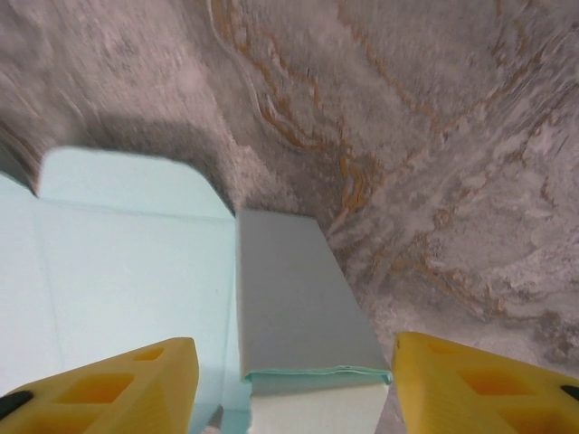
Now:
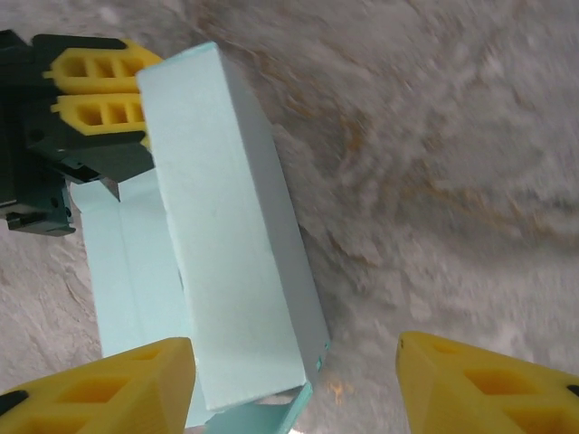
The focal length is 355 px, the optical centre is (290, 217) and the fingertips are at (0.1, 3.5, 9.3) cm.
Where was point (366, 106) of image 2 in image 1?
[382, 156]
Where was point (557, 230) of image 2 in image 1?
[510, 311]
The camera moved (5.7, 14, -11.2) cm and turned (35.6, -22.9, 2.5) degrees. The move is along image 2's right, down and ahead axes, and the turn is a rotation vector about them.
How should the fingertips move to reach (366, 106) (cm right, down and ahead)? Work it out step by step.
Match in image 1: (382, 156)
Lens distortion: small
With the camera's turn undone = (382, 156) rotated by (-35.6, 22.9, -2.5) degrees = (589, 396)
Disparity in y = 396 − 106 = 290 px
Pixels from centre = 396 − 217 = 179 px
Depth = (focal length × move down − pixels from centre × move ahead) ÷ disparity = (355 × 14 − 179 × (-11.2)) ÷ 290 = (4970 − (-2004.8)) ÷ 290 = 6974.8 ÷ 290 = 24.1 cm
Right of the camera = (x − centre x) × depth ÷ focal length = (366 − 290) × 24.1 ÷ 355 = 5.2 cm
Down from the camera = (y − centre y) × depth ÷ focal length = (106 − 217) × 24.1 ÷ 355 = -7.5 cm
From the fingertips = (right, down, depth) − fingertips = (5.2, -7.5, 24.1) − (0.1, 3.5, 9.3) = (5.1, -11.0, 14.8) cm
Between the fingers? no
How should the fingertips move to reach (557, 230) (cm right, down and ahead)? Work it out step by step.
Match in image 1: (510, 311)
Lens distortion: small
With the camera's turn undone = (510, 311) rotated by (-35.6, 22.9, -2.5) degrees = (1182, 866)
Disparity in y = 866 − 230 = 636 px
Pixels from centre = 866 − 217 = 649 px
Depth = (focal length × move down − pixels from centre × move ahead) ÷ disparity = (355 × 14 − 649 × (-11.2)) ÷ 636 = (4970 − (-7268.8)) ÷ 636 = 12238.8 ÷ 636 = 19.2 cm
Right of the camera ≈ 14.7 cm
Down from the camera ≈ 0.7 cm
From the fingertips = (right, down, depth) − fingertips = (14.7, 0.7, 19.2) − (0.1, 3.5, 9.3) = (14.6, -2.8, 9.9) cm
Between the fingers? no
